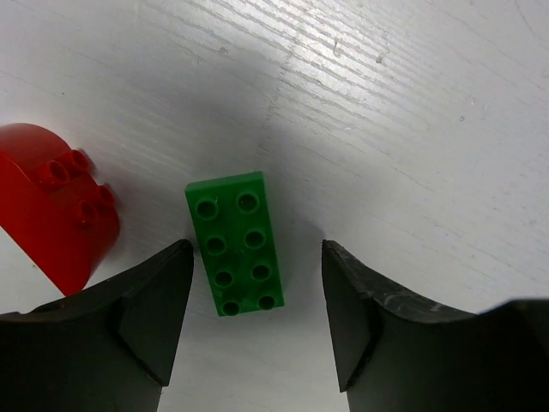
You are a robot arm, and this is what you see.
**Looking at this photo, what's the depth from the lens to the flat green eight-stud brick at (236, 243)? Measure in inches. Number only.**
5.6

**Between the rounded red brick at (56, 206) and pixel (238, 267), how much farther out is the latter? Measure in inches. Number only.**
1.4

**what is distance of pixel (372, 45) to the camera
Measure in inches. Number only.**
4.9

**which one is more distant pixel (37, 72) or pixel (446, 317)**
pixel (37, 72)

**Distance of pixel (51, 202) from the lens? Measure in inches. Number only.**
4.3

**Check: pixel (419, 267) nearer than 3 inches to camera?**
No

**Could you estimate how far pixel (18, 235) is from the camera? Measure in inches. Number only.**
4.4

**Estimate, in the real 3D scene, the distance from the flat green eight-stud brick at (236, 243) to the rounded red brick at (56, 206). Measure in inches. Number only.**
2.6

